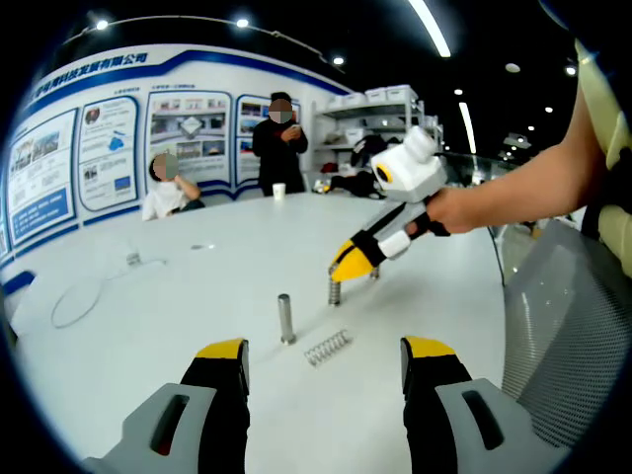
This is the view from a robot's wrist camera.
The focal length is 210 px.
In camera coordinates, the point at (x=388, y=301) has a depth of 27.0 cm.
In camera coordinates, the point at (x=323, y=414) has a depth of 12.4 cm.
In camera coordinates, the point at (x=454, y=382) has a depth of 5.5 cm.
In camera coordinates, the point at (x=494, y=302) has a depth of 23.8 cm.
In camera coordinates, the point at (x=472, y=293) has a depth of 27.0 cm.
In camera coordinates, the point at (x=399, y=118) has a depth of 244.0 cm.
